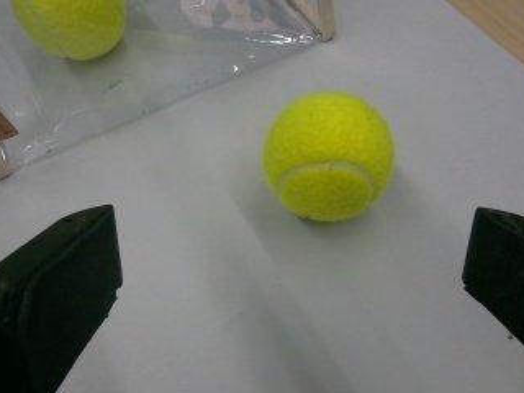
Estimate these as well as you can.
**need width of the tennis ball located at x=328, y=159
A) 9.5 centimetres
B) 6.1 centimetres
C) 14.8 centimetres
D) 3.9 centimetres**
B

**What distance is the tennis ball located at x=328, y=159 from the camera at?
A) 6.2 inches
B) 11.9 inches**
A

